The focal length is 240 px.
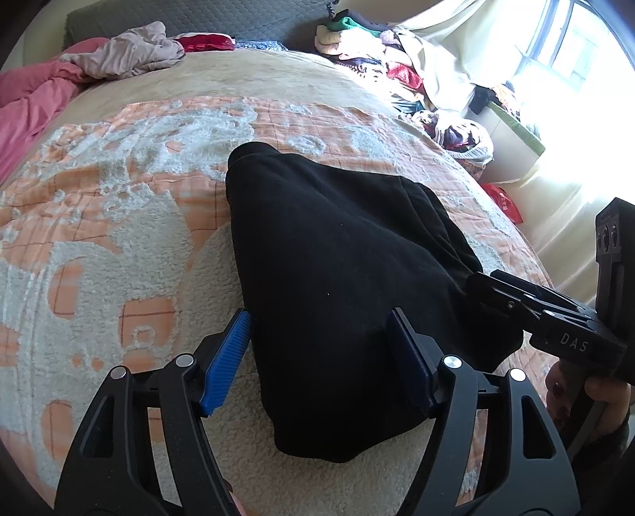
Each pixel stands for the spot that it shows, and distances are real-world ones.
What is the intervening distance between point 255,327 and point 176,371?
0.188 ft

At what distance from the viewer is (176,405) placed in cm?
5.0

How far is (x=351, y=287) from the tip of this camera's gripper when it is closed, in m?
0.025

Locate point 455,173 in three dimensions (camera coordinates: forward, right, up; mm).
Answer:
(436, 292, 167)

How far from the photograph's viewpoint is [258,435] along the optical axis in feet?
0.370

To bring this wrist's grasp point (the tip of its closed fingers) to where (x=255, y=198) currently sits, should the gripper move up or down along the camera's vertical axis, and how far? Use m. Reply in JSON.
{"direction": "up", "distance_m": 0.072}

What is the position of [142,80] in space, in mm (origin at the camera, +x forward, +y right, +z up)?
(483, -560, 554)

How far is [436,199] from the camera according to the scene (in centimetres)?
23.8

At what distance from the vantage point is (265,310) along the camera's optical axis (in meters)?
0.120

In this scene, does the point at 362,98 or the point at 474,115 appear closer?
the point at 362,98

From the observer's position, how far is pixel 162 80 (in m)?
0.484

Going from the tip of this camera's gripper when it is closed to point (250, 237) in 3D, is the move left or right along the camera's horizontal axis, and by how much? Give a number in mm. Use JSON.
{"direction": "left", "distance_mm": 41}

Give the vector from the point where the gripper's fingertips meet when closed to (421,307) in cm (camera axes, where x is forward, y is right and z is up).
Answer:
(1.2, 6.7, 0.0)

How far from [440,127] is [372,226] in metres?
1.412

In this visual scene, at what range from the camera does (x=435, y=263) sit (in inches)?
6.78

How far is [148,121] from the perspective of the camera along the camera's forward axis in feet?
0.957

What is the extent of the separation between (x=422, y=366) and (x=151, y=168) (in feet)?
1.013

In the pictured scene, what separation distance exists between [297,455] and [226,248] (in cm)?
16.0

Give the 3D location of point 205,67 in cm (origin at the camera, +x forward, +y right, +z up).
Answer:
(62.7, -40.3, 67.3)

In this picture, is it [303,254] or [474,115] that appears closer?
[303,254]

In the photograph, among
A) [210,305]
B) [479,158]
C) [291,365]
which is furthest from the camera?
[479,158]

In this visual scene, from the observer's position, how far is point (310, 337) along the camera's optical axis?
0.355ft

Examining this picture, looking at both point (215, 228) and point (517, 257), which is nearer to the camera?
point (215, 228)

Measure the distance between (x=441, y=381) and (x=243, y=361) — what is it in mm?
120

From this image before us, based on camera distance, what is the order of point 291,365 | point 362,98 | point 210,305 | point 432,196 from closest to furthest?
point 291,365
point 210,305
point 432,196
point 362,98

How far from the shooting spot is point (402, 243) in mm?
174
